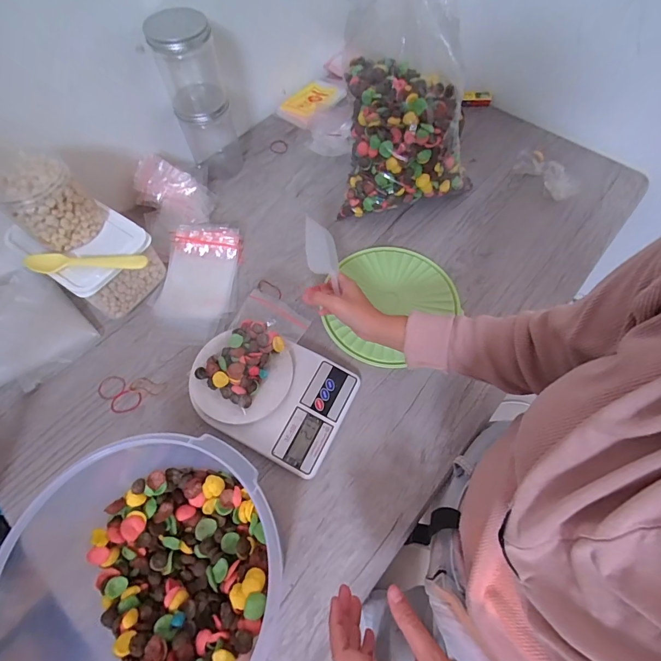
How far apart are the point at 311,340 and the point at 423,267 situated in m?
0.22

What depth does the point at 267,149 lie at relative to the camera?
749 millimetres

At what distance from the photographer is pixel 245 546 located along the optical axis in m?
0.37

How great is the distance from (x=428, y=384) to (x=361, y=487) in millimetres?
166

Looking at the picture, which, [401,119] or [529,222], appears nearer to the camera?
[401,119]

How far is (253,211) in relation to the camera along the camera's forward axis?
0.67m

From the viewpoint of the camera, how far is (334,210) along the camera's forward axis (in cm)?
67.3

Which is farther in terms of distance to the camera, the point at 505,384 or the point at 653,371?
the point at 505,384

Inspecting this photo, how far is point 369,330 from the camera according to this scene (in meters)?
0.46

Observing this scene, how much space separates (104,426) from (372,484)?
0.37 metres

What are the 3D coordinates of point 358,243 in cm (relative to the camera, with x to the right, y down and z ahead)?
(4.7, -14.9, 63.4)

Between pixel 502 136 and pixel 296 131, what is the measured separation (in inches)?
16.79

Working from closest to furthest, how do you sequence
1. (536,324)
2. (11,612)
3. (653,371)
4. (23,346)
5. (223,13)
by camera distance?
1. (653,371)
2. (536,324)
3. (23,346)
4. (11,612)
5. (223,13)

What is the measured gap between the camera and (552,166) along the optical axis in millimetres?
674

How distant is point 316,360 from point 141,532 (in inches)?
10.76

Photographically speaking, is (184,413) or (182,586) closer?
(182,586)

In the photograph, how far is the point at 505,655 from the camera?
0.28 metres

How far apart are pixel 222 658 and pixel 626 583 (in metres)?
0.33

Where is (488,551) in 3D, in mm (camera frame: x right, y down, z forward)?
(127, 177, 296)

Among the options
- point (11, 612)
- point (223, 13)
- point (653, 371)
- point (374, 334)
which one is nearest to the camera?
point (653, 371)

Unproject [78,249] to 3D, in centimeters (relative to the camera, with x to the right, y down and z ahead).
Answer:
(-35.8, -11.5, 52.6)

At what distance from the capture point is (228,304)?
573 mm

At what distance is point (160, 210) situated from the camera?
2.138 ft
